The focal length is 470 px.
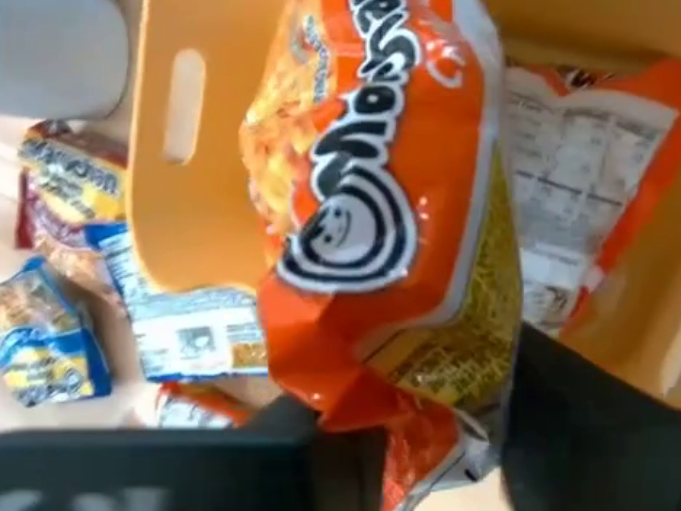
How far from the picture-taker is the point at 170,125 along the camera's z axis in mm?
202

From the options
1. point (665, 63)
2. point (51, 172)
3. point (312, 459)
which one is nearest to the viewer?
point (312, 459)

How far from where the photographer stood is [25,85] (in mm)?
285

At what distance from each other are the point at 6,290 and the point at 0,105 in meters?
0.172

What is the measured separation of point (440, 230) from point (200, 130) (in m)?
0.174

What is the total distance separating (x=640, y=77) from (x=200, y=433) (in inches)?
6.55

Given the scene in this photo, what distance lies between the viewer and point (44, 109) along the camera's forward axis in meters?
0.307

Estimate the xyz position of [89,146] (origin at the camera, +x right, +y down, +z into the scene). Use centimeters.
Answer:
(-16.6, -7.3, 33.0)

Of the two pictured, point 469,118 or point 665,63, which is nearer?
point 469,118

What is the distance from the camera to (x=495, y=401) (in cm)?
7.3

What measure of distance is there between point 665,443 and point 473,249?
0.107ft

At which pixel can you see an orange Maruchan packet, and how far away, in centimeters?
[371,210], 6.0 centimeters

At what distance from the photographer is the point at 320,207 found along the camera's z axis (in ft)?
0.201

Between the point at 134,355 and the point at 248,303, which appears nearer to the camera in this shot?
the point at 248,303

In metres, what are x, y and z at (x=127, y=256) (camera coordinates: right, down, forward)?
(-0.127, 0.001, 0.297)

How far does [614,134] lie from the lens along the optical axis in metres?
0.147

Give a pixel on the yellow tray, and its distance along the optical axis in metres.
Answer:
(210, 210), 0.221 metres

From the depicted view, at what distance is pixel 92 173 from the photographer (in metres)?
0.312

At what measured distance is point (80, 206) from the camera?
32.2cm
